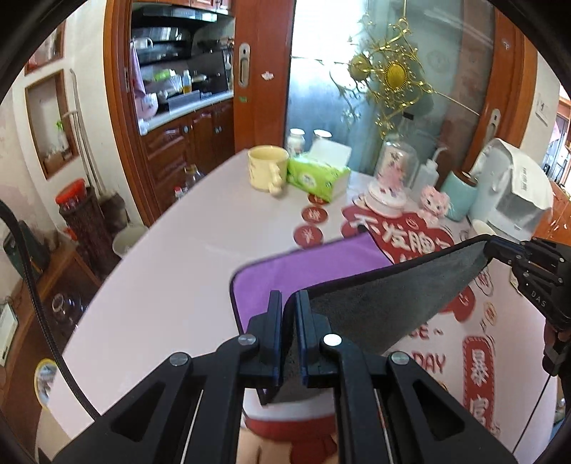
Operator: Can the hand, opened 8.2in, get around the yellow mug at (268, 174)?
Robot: yes
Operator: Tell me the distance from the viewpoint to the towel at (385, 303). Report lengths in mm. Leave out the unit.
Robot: 134
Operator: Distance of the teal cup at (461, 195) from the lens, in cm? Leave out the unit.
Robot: 45.7
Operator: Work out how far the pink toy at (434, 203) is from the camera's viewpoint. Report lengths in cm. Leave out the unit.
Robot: 46.4
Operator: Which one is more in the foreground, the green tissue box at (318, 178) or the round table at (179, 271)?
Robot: round table
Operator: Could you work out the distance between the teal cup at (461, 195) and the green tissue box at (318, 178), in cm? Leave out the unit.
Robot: 41.9
